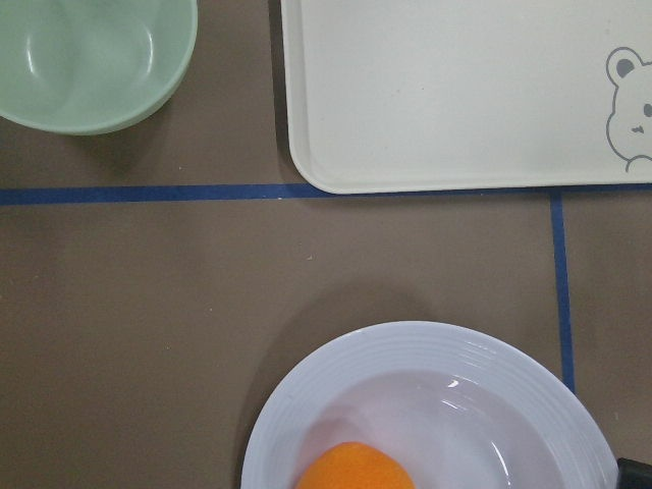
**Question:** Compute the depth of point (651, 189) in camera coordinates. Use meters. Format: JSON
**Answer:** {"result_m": 0.374}

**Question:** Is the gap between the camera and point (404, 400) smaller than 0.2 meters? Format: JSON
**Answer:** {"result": false}

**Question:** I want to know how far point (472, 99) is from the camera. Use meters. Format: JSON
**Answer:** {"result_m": 0.349}

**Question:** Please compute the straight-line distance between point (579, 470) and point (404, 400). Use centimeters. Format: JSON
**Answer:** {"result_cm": 13.8}

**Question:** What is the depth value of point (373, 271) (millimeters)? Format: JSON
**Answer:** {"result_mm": 331}

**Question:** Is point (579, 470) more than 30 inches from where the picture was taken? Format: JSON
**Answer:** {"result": false}

